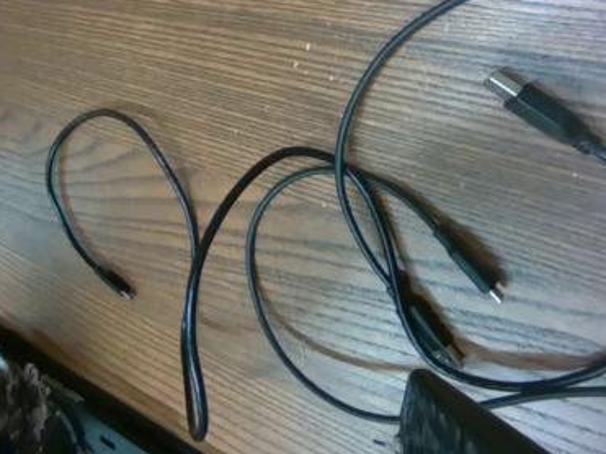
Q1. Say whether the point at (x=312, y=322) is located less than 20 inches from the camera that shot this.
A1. Yes

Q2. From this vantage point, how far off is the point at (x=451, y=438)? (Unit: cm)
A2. 8.2 centimeters

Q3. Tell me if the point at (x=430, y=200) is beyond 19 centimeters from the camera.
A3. Yes

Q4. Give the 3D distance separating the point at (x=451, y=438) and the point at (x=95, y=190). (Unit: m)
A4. 0.322 meters

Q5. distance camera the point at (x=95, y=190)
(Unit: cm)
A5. 35.3 centimeters

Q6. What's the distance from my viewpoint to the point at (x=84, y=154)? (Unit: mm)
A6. 348 millimeters

